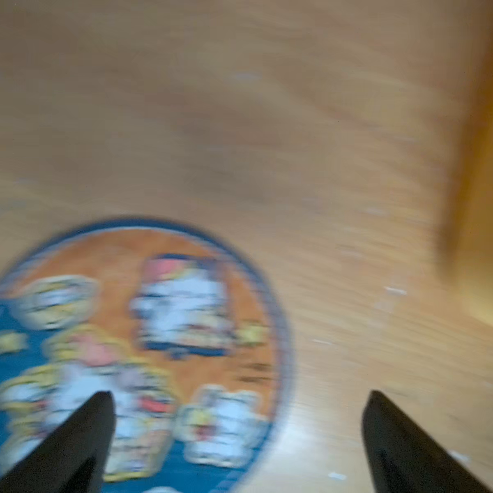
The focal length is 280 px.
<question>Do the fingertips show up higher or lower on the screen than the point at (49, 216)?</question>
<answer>In the 2D image, the fingertips appear lower than the point at (49, 216).</answer>
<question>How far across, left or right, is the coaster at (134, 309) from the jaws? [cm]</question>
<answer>5.3 centimetres to the left, more or less.</answer>
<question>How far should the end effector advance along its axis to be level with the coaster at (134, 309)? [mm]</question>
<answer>64 millimetres in the pointing direction.</answer>
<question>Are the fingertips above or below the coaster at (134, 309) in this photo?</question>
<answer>In the photo, the fingertips are below the coaster at (134, 309).</answer>
